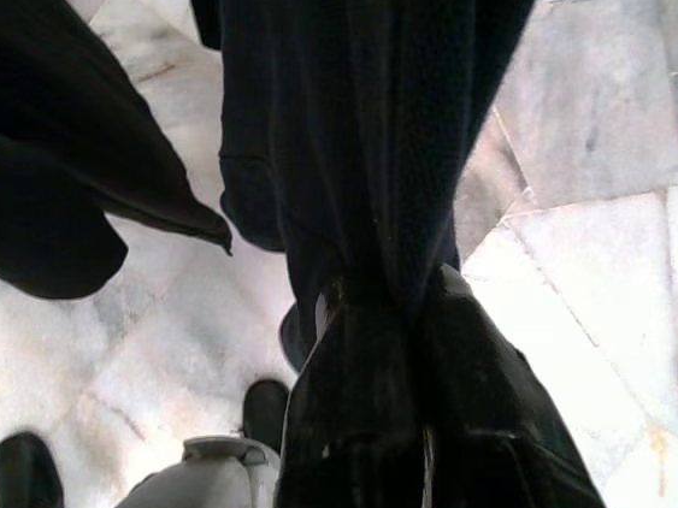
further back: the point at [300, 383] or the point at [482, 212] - The point at [482, 212]
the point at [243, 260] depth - 68.1 cm
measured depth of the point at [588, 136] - 74.5 cm
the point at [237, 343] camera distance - 67.0 cm
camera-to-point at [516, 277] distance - 71.3 cm
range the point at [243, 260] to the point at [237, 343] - 11.5 cm
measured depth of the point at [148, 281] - 67.0 cm
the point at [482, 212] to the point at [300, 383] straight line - 69.3 cm
